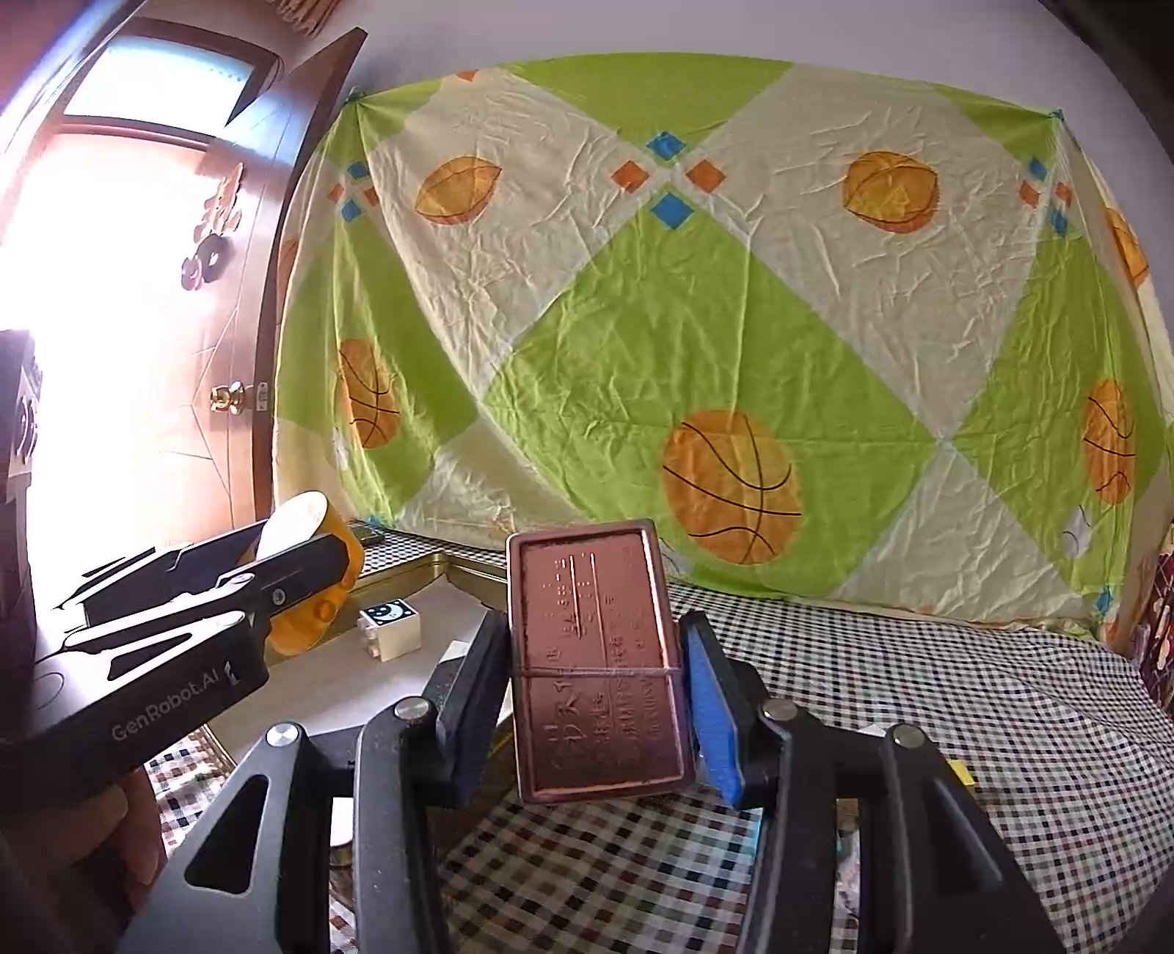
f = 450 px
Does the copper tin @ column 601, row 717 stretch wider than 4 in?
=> no
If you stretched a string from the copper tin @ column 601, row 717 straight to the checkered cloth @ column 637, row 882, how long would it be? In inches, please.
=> The estimated distance from the checkered cloth @ column 637, row 882 to the copper tin @ column 601, row 717 is 5.1 in.
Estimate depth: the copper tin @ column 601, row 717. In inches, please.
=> The distance from the camera to the copper tin @ column 601, row 717 is 3.8 in.
